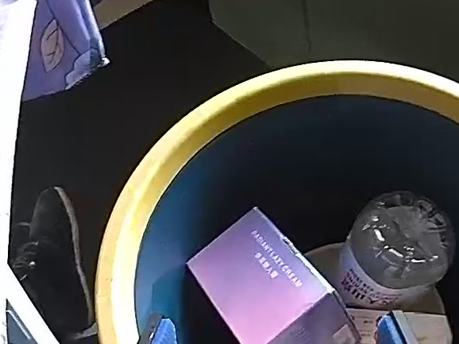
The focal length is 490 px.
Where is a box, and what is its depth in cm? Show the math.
Pixel: (275, 303)
Edges: (235, 337), (314, 269)
Size in the image = √((314 - 235)² + (337 - 269)²) = 104 px
Real size ≈ 5.3 cm
Depth = focal length · real size / size in the image = 490 · 5.3 / 104 = 25.0 cm
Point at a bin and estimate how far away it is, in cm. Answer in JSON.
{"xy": [306, 141], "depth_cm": 28.7}
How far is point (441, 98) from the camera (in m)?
0.248
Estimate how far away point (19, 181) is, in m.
1.126
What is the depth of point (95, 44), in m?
0.455
